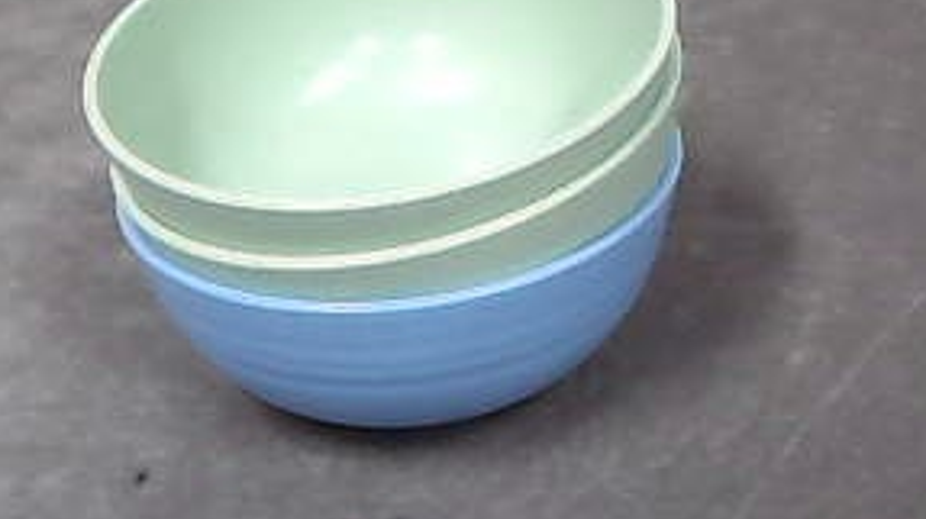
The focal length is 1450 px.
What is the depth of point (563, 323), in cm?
31.1
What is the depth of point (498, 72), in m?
0.381
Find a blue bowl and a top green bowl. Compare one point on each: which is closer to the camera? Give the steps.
Blue bowl: pixel (463, 352), depth ~ 30.5 cm
Top green bowl: pixel (379, 75), depth ~ 38.9 cm
Comparison: 30.5 < 38.9
Answer: blue bowl
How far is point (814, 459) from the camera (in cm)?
32.0
